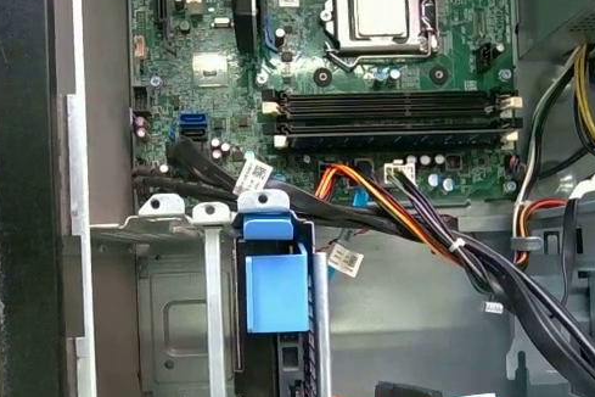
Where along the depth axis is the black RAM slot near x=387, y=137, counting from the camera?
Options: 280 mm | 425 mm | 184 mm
280 mm
